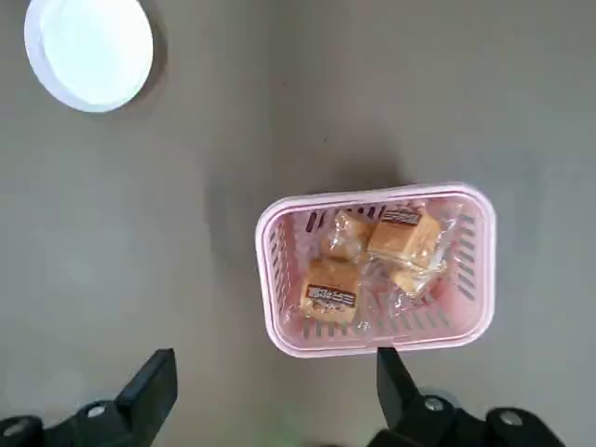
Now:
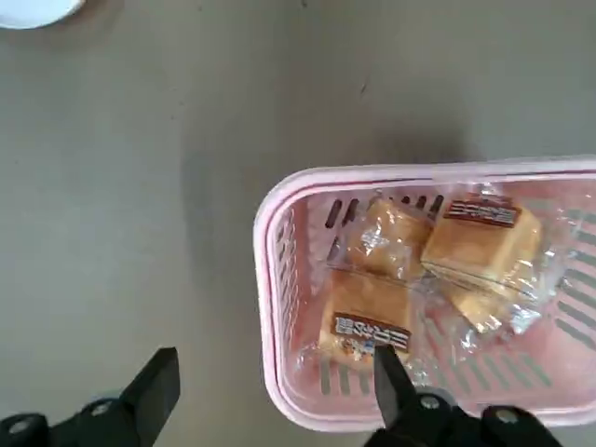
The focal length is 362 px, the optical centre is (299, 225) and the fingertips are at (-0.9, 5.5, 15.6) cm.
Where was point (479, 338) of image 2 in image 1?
[410, 300]
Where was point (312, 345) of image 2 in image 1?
[295, 305]
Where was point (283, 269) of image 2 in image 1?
[275, 259]
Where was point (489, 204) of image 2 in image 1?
[405, 212]
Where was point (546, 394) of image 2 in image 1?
[444, 329]
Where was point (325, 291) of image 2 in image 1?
[304, 273]
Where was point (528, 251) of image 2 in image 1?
[428, 241]
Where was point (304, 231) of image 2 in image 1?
[292, 234]
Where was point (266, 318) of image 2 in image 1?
[265, 290]
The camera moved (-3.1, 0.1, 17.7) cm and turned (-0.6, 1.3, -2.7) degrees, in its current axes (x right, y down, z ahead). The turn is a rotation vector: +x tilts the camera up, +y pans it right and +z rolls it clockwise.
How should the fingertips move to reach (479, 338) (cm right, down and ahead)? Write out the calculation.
In image 1: (410, 300)
Lens distortion: small
Corrected for the turn = (410, 300) rotated by (0.6, -1.3, 2.7) degrees = (397, 300)
Disparity in x = 397 - 479 = -82 px
Pixels from centre = 397 - 299 = 98 px
Depth = (focal length × move right - pixels from centre × move ahead) / disparity = (362 × (-3.1) - 98 × 17.7) / (-82) = (-1122.2 - 1734.6) / (-82) = -2856.8 / (-82) = 34.8 cm
Right of the camera ≈ 17.5 cm
Down from the camera ≈ 11.0 cm
Offset = (right, down, depth) - fingertips = (17.5, 11.0, 34.8) - (-0.9, 5.5, 15.6) = (18.4, 5.5, 19.2) cm
Would the fingertips close on that exact spot? no
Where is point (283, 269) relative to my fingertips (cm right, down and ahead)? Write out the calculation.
In image 1: (275, 259)
Lens distortion: small
Corrected for the turn = (275, 259) rotated by (0.6, -1.3, 2.7) degrees = (265, 254)
Disparity in x = 265 - 283 = -18 px
Pixels from centre = 265 - 299 = -34 px
Depth = (focal length × move right - pixels from centre × move ahead) / disparity = (362 × (-3.1) - (-34) × 17.7) / (-18) = (-1122.2 - (-601.8)) / (-18) = -520.4 / (-18) = 28.9 cm
Right of the camera = (x - centre x) × depth / focal length = (283 - 299) × 28.9 / 362 = -1.3 cm
Down from the camera = (y - centre y) × depth / focal length = (269 - 225) × 28.9 / 362 = 3.5 cm
Offset = (right, down, depth) - fingertips = (-1.3, 3.5, 28.9) - (-0.9, 5.5, 15.6) = (-0.4, -2.0, 13.3) cm
Would the fingertips close on that exact spot? no
